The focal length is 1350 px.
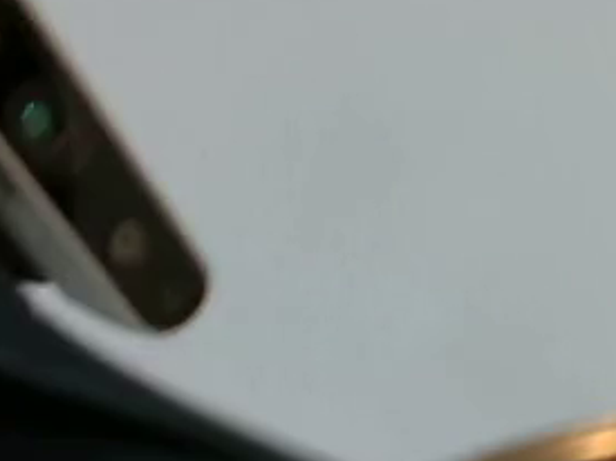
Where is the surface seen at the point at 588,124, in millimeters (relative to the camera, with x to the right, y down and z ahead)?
(98, -37, 474)

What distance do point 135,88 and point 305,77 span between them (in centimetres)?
9.0

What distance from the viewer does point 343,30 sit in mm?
533

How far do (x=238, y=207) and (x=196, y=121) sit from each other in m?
0.041

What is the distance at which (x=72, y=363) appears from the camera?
0.159m

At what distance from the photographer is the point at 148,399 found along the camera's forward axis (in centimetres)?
15.7

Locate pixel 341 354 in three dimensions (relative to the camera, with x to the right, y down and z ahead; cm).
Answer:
(1.4, 5.1, 55.5)

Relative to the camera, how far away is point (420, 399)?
1.749ft

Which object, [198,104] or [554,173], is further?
[198,104]

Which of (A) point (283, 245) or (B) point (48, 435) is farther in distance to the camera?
(A) point (283, 245)

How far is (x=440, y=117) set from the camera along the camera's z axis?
511 millimetres

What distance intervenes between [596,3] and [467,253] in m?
0.105

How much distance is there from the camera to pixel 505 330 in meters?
0.504

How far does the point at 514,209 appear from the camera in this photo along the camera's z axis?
49.6cm

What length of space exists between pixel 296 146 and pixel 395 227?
56 mm

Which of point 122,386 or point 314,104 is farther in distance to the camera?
point 314,104

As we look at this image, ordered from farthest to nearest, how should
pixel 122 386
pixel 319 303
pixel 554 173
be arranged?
pixel 319 303 → pixel 554 173 → pixel 122 386

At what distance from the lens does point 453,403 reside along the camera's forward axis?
523 millimetres

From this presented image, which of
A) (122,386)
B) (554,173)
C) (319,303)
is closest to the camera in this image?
(122,386)

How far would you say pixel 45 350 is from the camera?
6.32 inches

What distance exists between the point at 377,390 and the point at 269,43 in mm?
146

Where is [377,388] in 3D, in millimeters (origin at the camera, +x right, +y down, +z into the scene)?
(28, 64, 545)

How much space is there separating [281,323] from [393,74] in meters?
0.119
